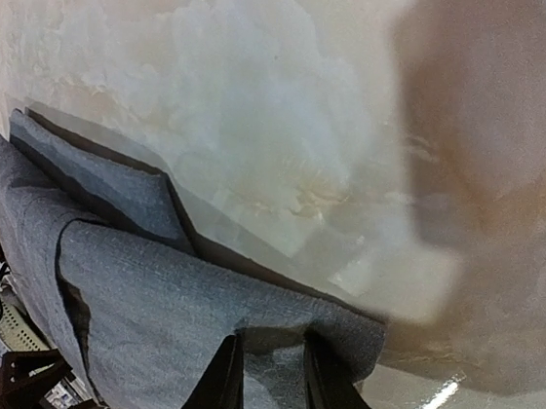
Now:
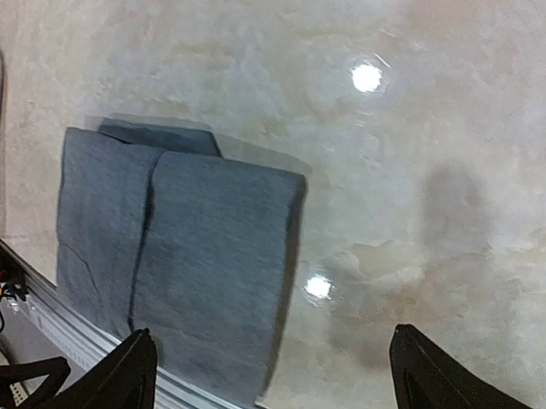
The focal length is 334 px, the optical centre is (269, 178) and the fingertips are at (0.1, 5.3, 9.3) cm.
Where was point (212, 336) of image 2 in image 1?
out of view
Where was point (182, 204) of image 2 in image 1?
[131, 322]
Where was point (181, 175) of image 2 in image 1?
[111, 290]
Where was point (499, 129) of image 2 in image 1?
out of view
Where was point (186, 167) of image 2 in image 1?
[113, 278]
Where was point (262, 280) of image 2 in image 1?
out of view
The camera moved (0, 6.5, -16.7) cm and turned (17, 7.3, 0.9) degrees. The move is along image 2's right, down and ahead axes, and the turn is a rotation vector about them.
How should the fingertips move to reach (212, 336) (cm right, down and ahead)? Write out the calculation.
Match in image 1: out of view, so can't triangulate
Depth ~ 25.5 cm
Right of the camera ~ -4.8 cm
Down from the camera ~ 13.3 cm
From the fingertips = (right, down, depth) - fingertips = (-4.8, 13.3, 25.5) - (0.1, 5.3, 9.3) = (-4.9, 8.0, 16.2) cm
Would the fingertips close on that exact spot? no
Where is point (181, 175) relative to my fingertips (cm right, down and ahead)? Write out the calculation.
Match in image 1: (111, 290)
Lens distortion: noticeable, but triangulation still works here
Corrected for the turn = (111, 290) rotated by (-17, -7.3, -0.9) degrees = (24, 436)
Disparity in y = 436 - 175 = 261 px
Pixels from centre = 436 - 178 = 258 px
Depth = (focal length * move down - pixels from centre * move ahead) / disparity = (334 * 6.5 - 258 * (-16.7)) / 261 = (2171 - (-4308.6)) / 261 = 6479.6 / 261 = 24.8 cm
Right of the camera ~ -6.7 cm
Down from the camera ~ -0.2 cm
From the fingertips = (right, down, depth) - fingertips = (-6.7, -0.2, 24.8) - (0.1, 5.3, 9.3) = (-6.8, -5.5, 15.5) cm
Would the fingertips close on that exact spot? no
